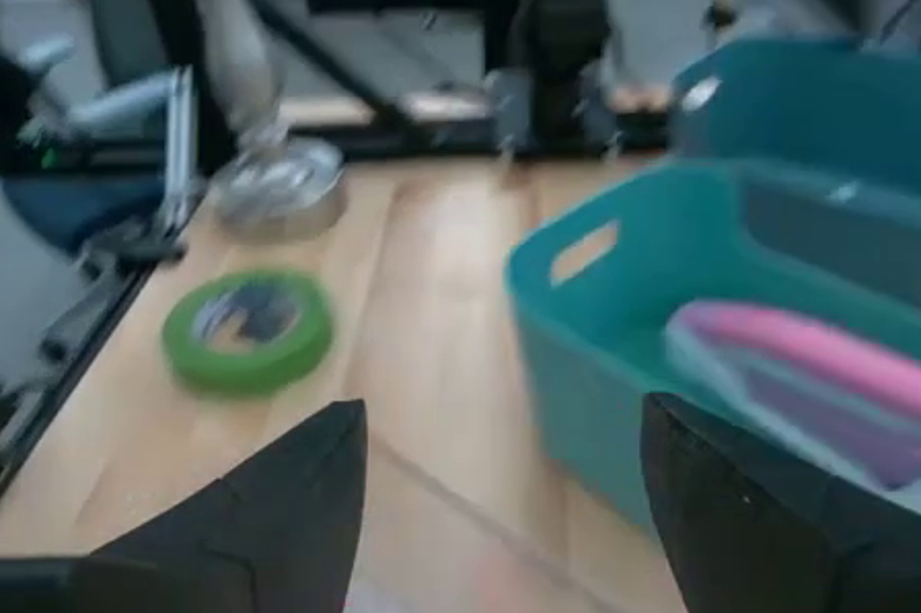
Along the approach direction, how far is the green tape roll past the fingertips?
Approximately 31.0 cm.
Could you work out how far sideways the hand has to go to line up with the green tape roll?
It comes to 15.6 cm left.
